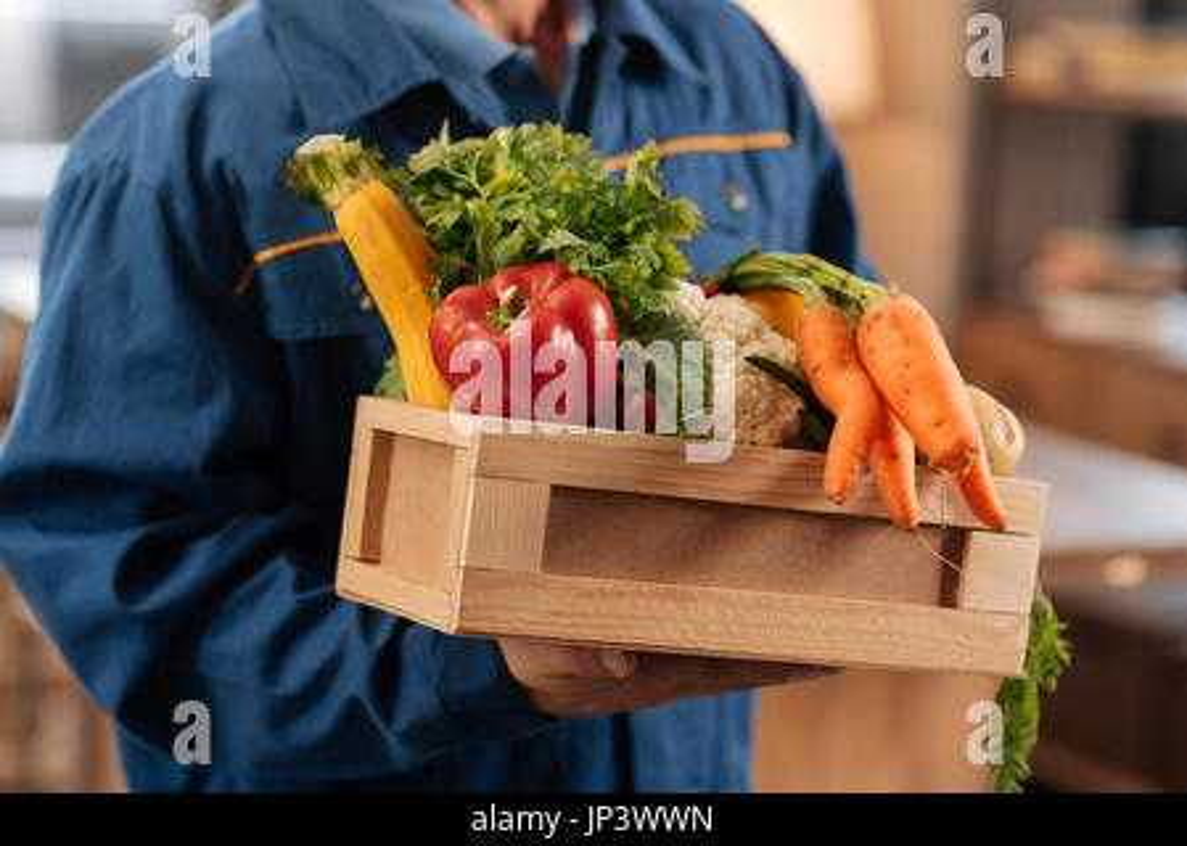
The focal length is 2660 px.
Please tell me the depth of the red bell pepper at (540,334) as seen from the camera. Answer: About 1.34 meters
How long is the wooden crate at (672,551), as best you can tell? Answer: About 0.36 meters
will need to grip the carrot bunch at (879,384), how wide is it Answer: About 0.09 meters
Width of the carrot at (839,395) please. Answer: About 0.03 meters
teleop here, will the red bell pepper at (540,334) fit between the pads at 0.056 meters open? Write 1 for yes and 0 for no. Answer: 0
Please compute the straight-line distance between the pale wooden plank at (730,477) and the wooden crate at (672,551). Answer: About 0.05 meters
